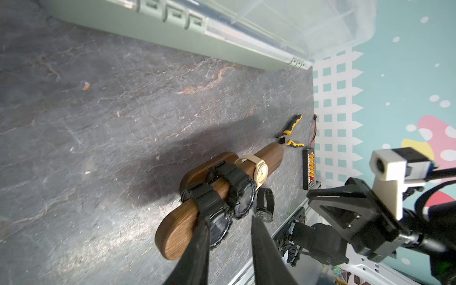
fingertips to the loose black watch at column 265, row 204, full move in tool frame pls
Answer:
Right 88 millimeters; down 225 millimeters; forward 218 millimeters
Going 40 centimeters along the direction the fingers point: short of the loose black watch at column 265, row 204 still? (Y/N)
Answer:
N
